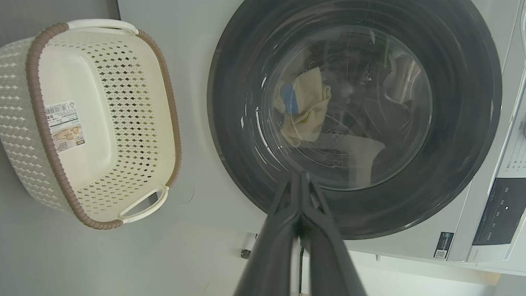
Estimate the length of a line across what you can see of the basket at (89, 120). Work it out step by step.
True span: about 28.0 cm
Endpoints: (57, 24), (123, 222)
Span in the image = sqrt((123 - 57)^2 + (222 - 24)^2) = 209 px
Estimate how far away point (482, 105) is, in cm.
39.3
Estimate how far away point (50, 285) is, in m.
0.414
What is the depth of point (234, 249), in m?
1.218
